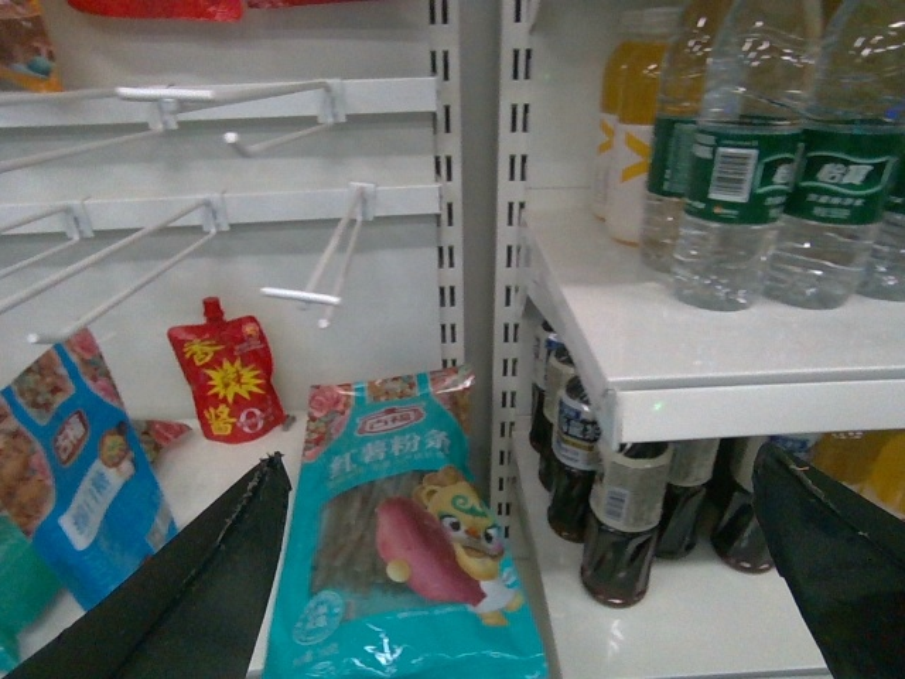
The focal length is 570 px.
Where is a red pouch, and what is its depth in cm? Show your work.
Position in the image: (224, 357)
Edges: (190, 383), (270, 354)
Span in the image = sqrt((270 - 190)**2 + (383 - 354)**2) = 85 px
Actual span ~ 9.1 cm
Depth = focal length * actual span / span in the image = 570 * 9.1 / 85 = 61.0 cm
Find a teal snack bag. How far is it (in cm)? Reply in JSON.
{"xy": [79, 491], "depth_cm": 40.0}
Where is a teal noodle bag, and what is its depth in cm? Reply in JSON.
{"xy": [400, 586], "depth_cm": 43.6}
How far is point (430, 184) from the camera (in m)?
0.584
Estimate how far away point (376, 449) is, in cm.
58.2
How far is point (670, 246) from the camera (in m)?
0.441
